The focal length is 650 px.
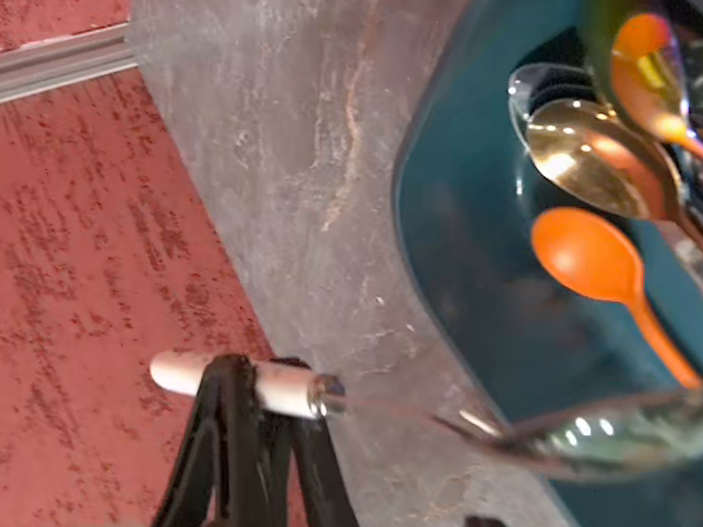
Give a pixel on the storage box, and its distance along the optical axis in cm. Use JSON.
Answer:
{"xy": [421, 246], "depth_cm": 26.9}

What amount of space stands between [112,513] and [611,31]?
0.584m

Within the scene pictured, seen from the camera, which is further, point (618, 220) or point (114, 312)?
point (114, 312)

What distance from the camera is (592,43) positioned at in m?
0.202

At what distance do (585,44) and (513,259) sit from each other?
101 mm

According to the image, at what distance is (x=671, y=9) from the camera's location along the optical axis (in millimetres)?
173

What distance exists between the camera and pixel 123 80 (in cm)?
71.8

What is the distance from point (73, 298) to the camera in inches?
25.31

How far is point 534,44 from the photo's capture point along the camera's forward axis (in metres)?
0.221

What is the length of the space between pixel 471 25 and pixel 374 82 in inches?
6.49

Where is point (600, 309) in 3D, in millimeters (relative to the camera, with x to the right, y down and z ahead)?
(103, 16, 275)

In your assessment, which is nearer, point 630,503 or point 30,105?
point 630,503

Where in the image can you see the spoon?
(616, 438)

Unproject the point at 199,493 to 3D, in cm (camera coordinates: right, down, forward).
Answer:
(-3.7, 5.1, 16.6)

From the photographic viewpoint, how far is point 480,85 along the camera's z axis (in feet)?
0.739

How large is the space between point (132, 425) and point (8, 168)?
27.0cm

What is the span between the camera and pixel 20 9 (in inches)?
23.60

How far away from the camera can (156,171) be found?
0.708 m
